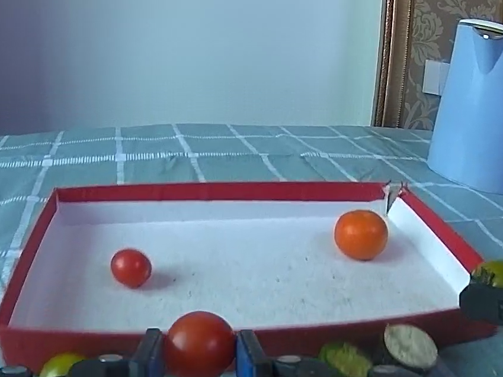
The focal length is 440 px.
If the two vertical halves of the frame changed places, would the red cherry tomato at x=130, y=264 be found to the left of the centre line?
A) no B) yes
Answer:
A
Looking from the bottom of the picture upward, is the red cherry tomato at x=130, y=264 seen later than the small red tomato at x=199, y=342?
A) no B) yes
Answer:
B
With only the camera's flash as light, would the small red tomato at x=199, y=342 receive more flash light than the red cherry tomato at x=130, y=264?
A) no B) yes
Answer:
B
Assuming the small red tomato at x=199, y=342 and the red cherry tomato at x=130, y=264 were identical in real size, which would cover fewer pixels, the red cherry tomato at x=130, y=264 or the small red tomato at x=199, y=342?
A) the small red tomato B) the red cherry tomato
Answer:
B
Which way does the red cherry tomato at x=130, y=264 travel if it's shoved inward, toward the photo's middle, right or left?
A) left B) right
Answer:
B
